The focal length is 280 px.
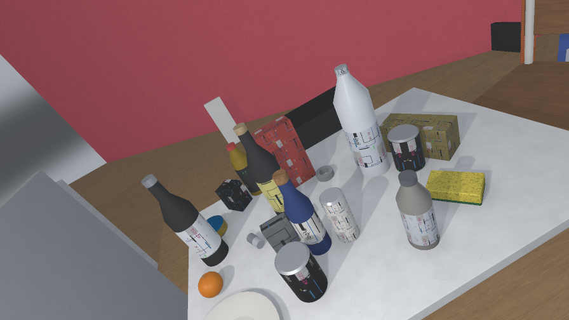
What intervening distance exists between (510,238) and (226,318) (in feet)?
1.909

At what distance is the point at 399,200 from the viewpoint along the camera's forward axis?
0.502m

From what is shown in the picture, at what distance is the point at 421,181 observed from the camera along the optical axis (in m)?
0.680

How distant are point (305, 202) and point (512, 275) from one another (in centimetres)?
97.4

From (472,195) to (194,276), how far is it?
706 millimetres

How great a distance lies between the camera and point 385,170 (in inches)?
29.61

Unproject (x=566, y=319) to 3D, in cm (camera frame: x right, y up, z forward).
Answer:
(88.6, -50.1, 86.9)

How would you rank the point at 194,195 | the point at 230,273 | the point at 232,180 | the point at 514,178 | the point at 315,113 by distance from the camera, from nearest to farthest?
the point at 514,178 < the point at 230,273 < the point at 232,180 < the point at 315,113 < the point at 194,195

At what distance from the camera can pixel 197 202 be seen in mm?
2419

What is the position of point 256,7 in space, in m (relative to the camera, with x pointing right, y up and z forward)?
(-0.254, 1.405, 2.548)

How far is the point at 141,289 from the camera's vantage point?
36.70 inches

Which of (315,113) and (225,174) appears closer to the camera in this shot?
(315,113)

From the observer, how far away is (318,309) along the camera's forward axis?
0.544 metres

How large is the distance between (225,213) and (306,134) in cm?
127.6

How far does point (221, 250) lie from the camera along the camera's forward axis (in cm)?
75.8

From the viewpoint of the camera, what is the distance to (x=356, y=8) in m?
2.351

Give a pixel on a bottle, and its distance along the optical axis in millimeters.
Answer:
(302, 215), 571 millimeters

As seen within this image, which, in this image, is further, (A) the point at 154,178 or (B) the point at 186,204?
(B) the point at 186,204

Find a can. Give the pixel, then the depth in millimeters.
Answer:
[406, 148], 668 millimeters
